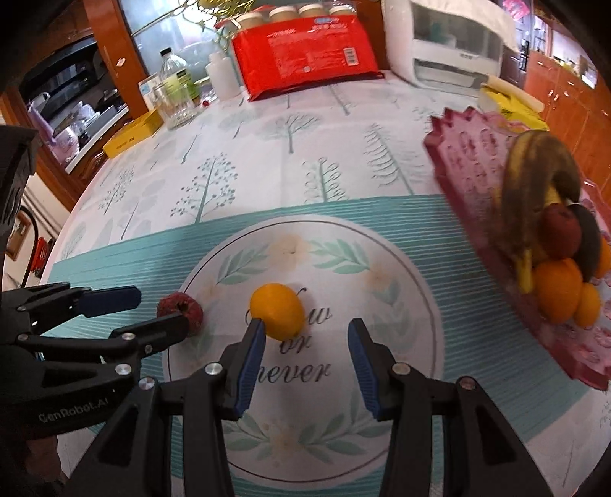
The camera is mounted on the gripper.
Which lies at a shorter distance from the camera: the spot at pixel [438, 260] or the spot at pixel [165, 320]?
The spot at pixel [165, 320].

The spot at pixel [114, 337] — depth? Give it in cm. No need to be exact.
8 centimetres.

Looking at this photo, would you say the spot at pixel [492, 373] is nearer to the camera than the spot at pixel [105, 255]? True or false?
True.

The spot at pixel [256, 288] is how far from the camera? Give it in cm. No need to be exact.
17 centimetres.

